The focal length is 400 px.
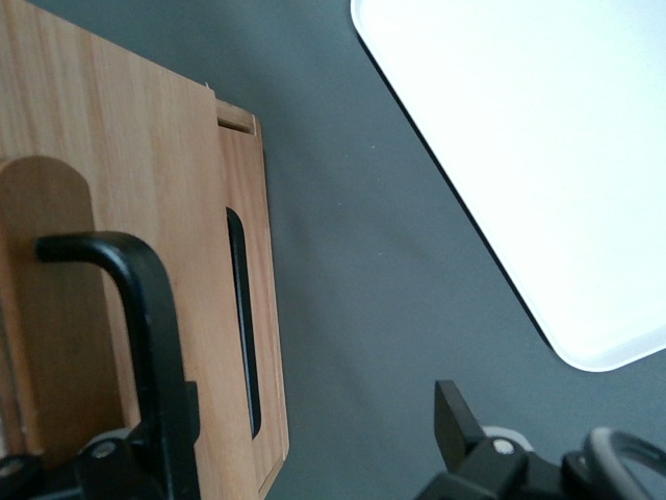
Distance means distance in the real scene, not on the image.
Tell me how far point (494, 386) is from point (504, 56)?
28.2 cm

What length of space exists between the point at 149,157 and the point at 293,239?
0.221 m

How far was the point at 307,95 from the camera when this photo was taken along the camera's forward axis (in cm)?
36.0

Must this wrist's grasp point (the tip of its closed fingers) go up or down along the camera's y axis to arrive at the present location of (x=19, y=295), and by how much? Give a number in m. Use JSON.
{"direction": "up", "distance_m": 0.041}

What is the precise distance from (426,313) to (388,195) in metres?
0.113

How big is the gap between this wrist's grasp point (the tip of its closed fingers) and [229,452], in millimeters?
98

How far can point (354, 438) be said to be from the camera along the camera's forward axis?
407 millimetres

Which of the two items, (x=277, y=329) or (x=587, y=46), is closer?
(x=587, y=46)

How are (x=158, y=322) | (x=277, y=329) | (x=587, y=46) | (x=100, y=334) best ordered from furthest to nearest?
1. (x=277, y=329)
2. (x=587, y=46)
3. (x=100, y=334)
4. (x=158, y=322)

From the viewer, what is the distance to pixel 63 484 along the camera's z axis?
0.094 m

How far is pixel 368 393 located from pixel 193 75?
1.160 feet

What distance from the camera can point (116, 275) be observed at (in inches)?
4.19

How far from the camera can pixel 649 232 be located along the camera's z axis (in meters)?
0.311

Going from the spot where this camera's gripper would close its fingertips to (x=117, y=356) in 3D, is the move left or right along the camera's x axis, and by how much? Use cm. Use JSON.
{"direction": "left", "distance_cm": 7.0}

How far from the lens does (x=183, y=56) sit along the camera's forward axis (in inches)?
15.10

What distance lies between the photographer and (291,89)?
0.363 metres

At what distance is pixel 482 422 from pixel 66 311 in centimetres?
35.9

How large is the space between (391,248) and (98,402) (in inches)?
10.65

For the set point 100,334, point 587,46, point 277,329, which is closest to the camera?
point 100,334

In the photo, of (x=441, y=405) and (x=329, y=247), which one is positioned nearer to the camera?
(x=441, y=405)

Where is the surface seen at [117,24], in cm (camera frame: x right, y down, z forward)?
(-21.9, -22.5, 39.5)

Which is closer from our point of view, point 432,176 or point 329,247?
point 432,176

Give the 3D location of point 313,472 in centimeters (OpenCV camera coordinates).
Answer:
(-2.6, 23.6, 42.5)

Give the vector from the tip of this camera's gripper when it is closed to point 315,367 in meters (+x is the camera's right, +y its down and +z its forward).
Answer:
(-0.012, 0.065, 0.250)

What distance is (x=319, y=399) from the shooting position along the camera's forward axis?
410 mm

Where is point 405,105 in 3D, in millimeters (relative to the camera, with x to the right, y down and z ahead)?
(57, -122, 336)

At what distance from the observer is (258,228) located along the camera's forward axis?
36.4 centimetres
